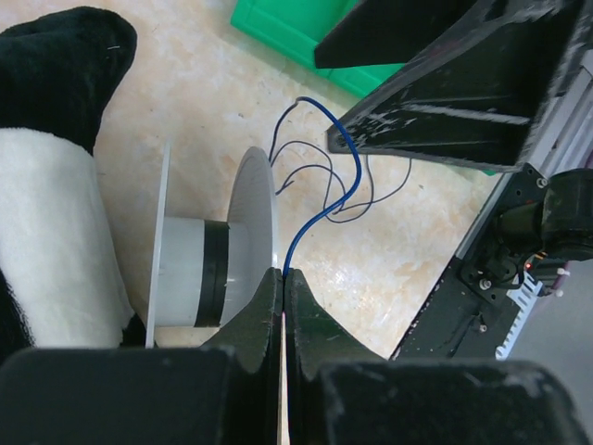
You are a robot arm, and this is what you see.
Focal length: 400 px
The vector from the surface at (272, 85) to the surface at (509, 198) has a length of 0.343 meters.
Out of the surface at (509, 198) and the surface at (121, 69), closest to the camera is the surface at (121, 69).
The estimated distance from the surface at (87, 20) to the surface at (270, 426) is 0.346 meters.
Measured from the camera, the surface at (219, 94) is 0.436 meters away.
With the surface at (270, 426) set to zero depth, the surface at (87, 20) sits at 0.241 meters.
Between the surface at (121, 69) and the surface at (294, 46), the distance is 0.185 meters.
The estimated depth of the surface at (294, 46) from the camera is 0.434 meters.
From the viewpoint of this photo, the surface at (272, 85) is 0.459 meters away.
